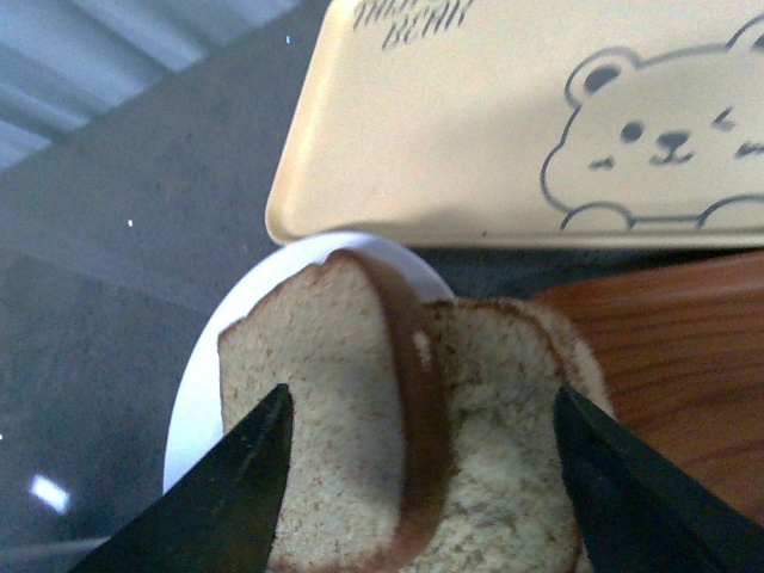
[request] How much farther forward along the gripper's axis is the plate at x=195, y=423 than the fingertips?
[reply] around 125 mm
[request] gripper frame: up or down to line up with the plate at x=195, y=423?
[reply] down
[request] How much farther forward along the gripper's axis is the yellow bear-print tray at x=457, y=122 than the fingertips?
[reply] around 196 mm
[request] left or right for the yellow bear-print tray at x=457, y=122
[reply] right
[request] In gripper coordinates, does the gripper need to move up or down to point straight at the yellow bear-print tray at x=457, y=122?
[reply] up
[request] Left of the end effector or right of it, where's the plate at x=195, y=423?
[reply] left
